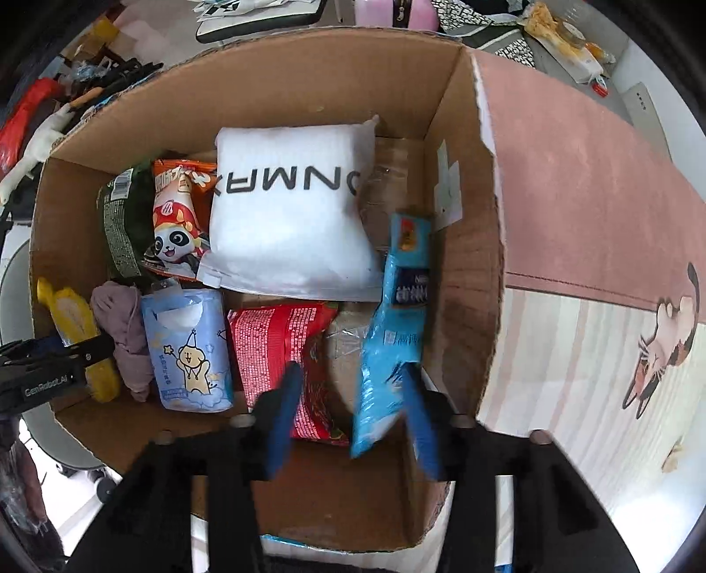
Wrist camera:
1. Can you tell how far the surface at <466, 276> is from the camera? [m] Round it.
About 0.11 m.
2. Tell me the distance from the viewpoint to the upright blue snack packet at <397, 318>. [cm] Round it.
About 14 cm.
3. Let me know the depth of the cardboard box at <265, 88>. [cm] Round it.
About 12 cm.
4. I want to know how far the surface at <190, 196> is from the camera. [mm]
About 154 mm.
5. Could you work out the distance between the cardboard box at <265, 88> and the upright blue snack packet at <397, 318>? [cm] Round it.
About 15 cm.
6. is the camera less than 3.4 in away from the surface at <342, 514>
No.
